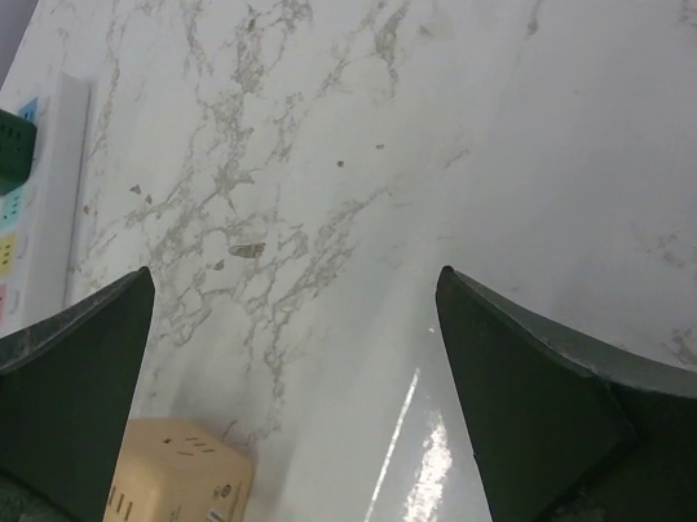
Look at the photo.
Making a collage where they overlap and the real depth order is kept, which of the power strip located at [25, 290] or the beige socket block located at [177, 476] goes behind?
=> The power strip.
If depth is the z coordinate along the optical axis, pointing away from the lens, is the depth of the power strip located at [25, 290] lower than that of the beige socket block located at [177, 476]?
=> No.
If the gripper were directly over the power strip located at [25, 290] but should be over the beige socket block located at [177, 476], which way should it shift to correct the error, right or left?
=> Right.
Suppose I flip the picture like a mirror. Where does the beige socket block located at [177, 476] land relative to the power strip located at [25, 290]: right or left?
=> Left.
